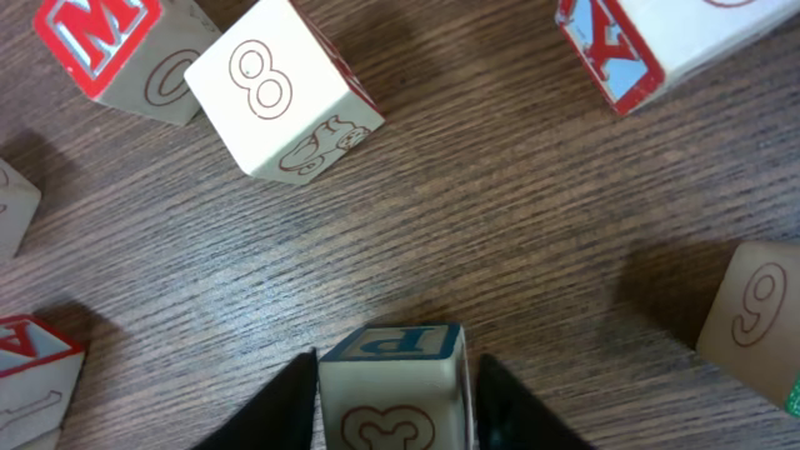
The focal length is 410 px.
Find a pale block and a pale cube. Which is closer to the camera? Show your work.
Pale block: pixel (290, 108), depth ≈ 8.6 cm
Pale cube: pixel (40, 355), depth ≈ 12.9 cm
Comparison: 8.6 < 12.9
Closer to the camera: pale block
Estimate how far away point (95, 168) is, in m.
0.137
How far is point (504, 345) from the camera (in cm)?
10.9
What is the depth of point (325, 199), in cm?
11.8
